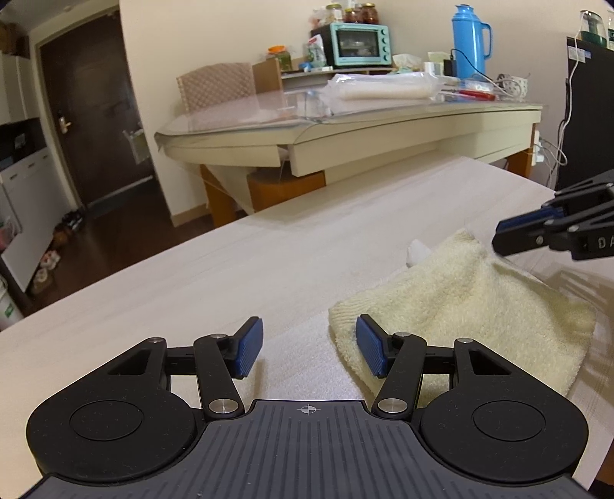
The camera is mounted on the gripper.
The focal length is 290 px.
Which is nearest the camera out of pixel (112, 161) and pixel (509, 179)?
Pixel (509, 179)
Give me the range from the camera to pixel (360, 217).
29.5 cm
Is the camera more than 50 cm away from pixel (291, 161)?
No
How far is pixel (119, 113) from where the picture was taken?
223.3 cm
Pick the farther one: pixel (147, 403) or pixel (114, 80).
Pixel (114, 80)
